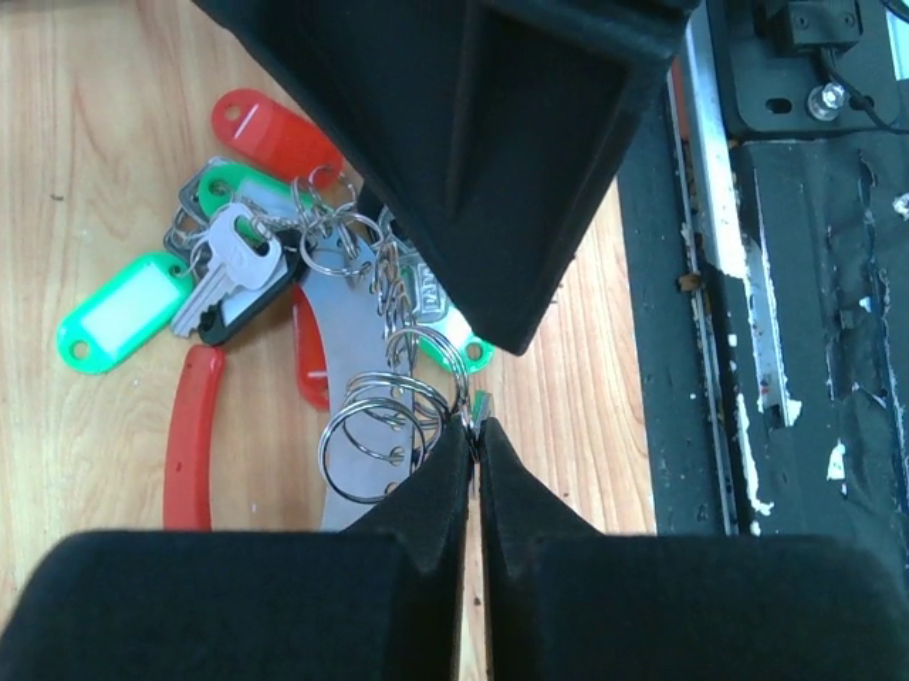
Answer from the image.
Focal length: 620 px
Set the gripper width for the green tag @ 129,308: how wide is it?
22 mm

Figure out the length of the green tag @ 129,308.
49 mm

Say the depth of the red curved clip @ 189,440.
194 mm

